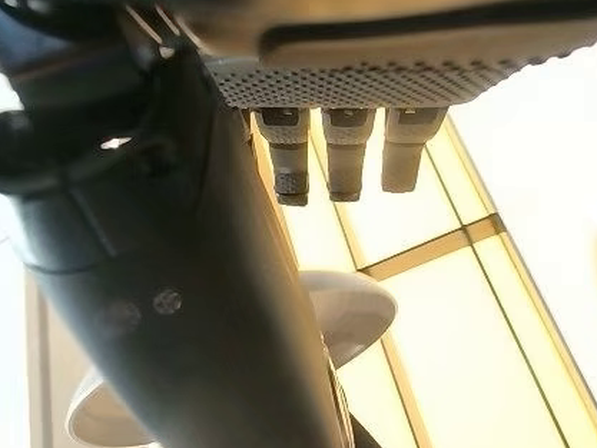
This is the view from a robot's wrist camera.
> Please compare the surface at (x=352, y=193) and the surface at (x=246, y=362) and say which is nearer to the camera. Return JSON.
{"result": "surface at (x=246, y=362)"}
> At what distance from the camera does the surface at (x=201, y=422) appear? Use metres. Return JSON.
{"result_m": 0.071}
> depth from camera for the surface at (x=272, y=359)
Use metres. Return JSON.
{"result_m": 0.070}
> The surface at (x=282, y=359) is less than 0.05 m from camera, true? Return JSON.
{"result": false}
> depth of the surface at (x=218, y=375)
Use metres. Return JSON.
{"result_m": 0.066}
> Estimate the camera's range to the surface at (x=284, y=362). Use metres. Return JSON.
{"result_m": 0.072}
